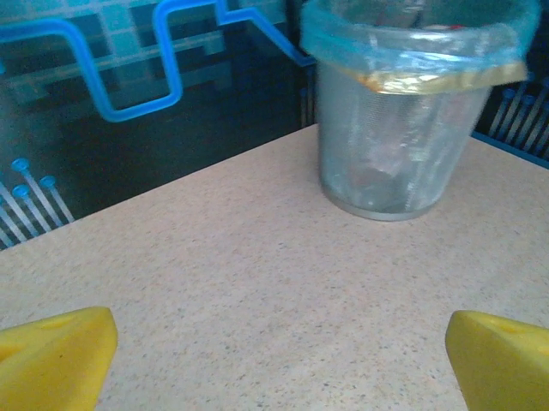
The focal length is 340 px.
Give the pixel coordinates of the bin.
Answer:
[395,129]

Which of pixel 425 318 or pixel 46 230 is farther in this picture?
pixel 46 230

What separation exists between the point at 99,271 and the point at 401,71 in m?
0.476

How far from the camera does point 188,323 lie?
0.414m

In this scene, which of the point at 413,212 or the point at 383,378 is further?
the point at 413,212

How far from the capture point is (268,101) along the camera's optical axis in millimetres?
670

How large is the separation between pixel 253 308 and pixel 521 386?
0.381m

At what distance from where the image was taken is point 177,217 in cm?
55.8

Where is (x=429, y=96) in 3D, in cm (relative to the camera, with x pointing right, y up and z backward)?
(17.9, 12.6, -38.4)

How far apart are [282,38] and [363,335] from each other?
20.51 inches

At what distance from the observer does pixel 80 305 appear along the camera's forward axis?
440 mm

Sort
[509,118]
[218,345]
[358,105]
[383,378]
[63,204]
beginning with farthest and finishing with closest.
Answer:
[509,118]
[63,204]
[358,105]
[218,345]
[383,378]

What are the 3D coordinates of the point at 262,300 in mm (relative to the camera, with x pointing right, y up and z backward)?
(-15, -124, -434)

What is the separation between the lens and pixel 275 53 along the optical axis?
62.3cm

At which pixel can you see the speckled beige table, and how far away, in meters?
(214, 282), 0.458 meters

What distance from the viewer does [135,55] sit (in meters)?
0.490

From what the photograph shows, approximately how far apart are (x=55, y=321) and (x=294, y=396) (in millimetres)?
324

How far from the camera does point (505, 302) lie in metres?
0.413

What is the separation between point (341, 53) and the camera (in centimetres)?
37.7
